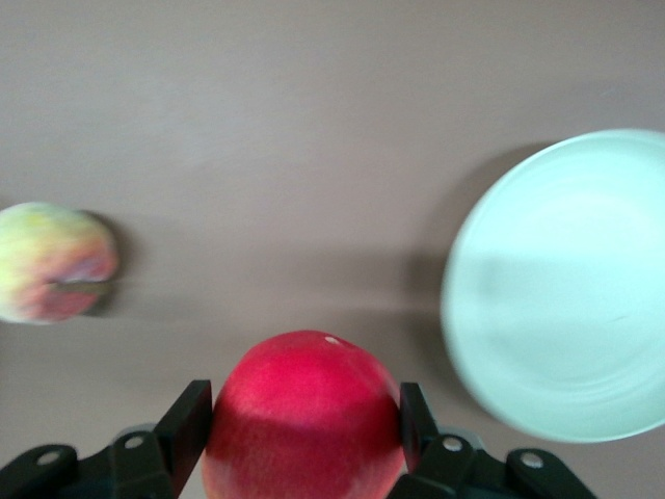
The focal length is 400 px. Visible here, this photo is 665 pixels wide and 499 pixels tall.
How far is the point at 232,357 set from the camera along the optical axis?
1.037ft

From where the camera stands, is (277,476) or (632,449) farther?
(632,449)

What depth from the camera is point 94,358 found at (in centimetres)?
31.3

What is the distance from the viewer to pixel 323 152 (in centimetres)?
29.7

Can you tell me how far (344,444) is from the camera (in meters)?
0.129

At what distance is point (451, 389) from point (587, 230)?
162mm

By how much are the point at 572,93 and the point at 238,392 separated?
0.308 m

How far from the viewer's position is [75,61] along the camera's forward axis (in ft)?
0.931

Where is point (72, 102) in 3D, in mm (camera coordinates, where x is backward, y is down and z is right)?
(-287, -107, -190)

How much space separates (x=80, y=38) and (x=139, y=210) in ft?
0.412

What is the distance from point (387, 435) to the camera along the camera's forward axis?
0.138 metres

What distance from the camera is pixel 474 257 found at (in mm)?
293

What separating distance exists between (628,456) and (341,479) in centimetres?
33.6

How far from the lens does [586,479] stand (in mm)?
337

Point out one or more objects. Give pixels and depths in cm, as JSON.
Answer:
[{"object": "yellow-pink peach", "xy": [53, 263], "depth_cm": 23.8}, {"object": "pale green plate", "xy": [566, 290], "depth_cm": 30.9}, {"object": "round red fruit", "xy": [302, 375], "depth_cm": 13.9}]

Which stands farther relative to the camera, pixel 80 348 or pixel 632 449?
pixel 632 449

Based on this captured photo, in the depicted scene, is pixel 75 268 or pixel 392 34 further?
pixel 392 34

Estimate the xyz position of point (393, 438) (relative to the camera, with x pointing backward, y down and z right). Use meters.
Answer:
(-0.141, 0.066, 0.020)
